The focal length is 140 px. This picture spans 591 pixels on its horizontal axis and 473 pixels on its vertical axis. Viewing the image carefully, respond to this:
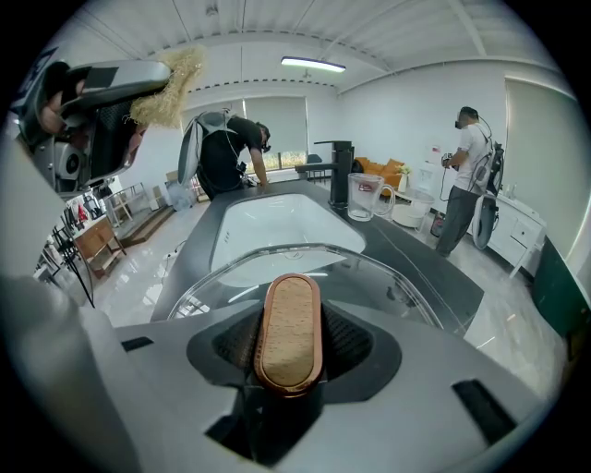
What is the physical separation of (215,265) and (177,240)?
7.796 ft

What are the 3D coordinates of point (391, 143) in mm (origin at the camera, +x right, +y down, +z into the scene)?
(2058, -1899, 2311)

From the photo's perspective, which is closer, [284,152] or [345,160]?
[345,160]

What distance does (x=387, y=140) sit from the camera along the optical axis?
2394mm

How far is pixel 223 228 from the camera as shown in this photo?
1.135 feet

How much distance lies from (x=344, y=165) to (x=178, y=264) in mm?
450

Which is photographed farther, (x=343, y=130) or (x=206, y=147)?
(x=343, y=130)

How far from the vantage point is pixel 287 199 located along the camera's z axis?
55.7cm

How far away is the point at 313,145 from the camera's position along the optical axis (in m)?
3.745

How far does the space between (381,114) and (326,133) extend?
174.4 cm

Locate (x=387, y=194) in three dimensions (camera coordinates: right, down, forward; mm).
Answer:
(1728, -722, 2290)

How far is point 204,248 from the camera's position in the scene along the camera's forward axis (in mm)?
271

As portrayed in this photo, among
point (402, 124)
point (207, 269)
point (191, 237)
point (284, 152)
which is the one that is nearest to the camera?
point (207, 269)

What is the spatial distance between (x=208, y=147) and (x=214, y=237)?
2.985 feet

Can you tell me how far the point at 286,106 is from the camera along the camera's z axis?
3.061 m

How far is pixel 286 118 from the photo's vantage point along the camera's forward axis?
3.243m

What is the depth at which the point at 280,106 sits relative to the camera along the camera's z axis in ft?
9.908
